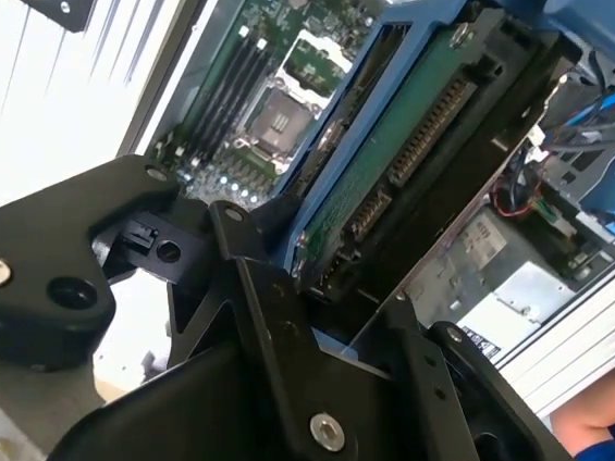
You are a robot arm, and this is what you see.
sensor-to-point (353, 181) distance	114 mm.
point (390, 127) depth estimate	109 mm.
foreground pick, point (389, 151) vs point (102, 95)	Point (389, 151).
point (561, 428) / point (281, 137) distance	831 mm.
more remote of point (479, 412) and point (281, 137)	Point (281, 137).
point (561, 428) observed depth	853 mm.
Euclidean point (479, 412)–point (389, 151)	65 mm.
